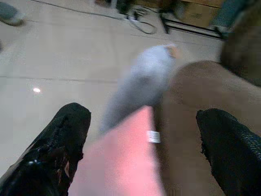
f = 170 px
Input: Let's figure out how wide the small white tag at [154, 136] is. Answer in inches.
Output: Roughly 1.0in
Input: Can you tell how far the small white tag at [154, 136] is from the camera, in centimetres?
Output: Roughly 36.7cm
